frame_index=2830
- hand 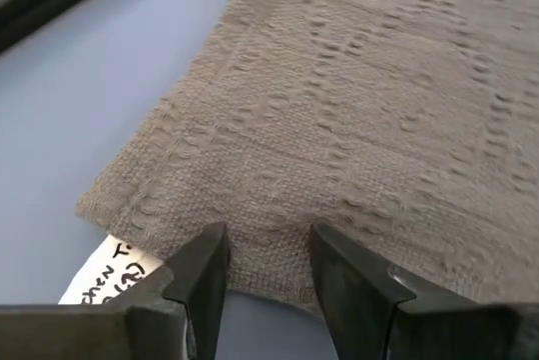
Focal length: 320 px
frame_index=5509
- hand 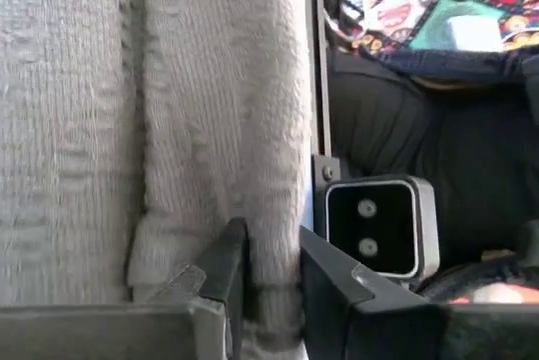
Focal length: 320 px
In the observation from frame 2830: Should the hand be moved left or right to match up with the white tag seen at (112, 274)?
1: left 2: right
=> 1
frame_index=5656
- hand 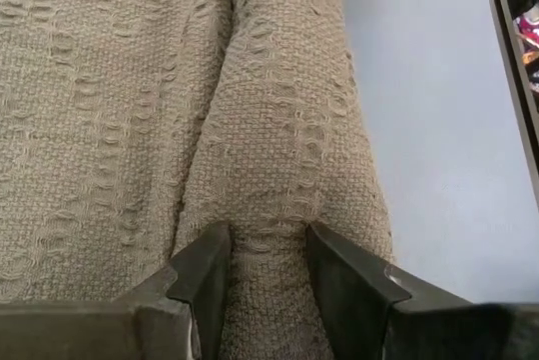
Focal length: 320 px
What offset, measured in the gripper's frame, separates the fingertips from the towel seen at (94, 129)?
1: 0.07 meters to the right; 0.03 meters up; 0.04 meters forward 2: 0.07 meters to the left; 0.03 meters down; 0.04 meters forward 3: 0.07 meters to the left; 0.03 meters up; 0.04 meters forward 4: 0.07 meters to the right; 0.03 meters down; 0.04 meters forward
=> 3
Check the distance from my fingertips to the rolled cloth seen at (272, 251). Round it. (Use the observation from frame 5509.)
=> 0.02 meters
